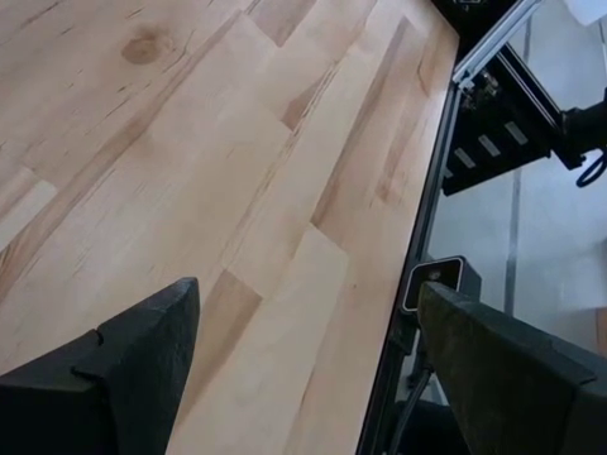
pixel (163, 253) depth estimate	21.9 centimeters
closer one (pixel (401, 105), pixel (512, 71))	Pixel (401, 105)
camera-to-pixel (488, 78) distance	60.6 centimeters
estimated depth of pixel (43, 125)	20.0 centimeters
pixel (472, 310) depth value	8.8 centimeters
